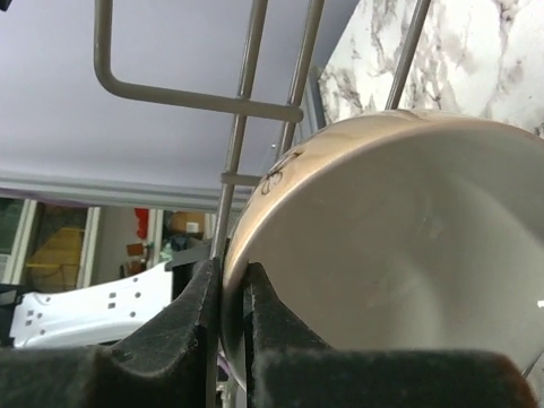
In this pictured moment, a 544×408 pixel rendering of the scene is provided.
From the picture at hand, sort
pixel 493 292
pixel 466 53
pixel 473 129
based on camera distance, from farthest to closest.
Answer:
pixel 466 53 → pixel 493 292 → pixel 473 129

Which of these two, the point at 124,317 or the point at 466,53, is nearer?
the point at 466,53

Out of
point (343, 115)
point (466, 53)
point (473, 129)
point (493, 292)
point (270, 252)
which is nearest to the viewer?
point (473, 129)

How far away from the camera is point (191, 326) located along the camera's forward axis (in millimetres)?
87

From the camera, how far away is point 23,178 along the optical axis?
0.679 meters

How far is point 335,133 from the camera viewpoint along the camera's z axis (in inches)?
5.13

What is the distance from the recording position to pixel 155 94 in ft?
0.510

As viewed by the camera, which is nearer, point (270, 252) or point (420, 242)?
point (270, 252)

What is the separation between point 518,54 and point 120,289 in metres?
0.370

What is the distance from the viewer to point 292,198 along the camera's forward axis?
117mm

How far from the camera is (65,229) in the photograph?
2.397 meters

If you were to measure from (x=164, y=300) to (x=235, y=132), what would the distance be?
0.268 meters

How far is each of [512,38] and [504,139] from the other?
15.6 cm

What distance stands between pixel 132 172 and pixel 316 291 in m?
0.611

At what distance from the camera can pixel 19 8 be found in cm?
46.0

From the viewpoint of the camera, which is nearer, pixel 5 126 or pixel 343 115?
pixel 343 115

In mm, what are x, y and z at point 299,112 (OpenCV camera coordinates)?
(10, -34, 168)

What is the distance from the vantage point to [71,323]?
16.60 inches

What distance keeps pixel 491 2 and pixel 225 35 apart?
31.9 cm

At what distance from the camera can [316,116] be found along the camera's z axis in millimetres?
532

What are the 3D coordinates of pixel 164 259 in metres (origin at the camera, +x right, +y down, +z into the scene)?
(-0.549, 0.283, 2.244)

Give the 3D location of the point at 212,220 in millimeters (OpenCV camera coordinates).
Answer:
(-331, 94, 2438)

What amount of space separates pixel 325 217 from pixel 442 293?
0.061 metres
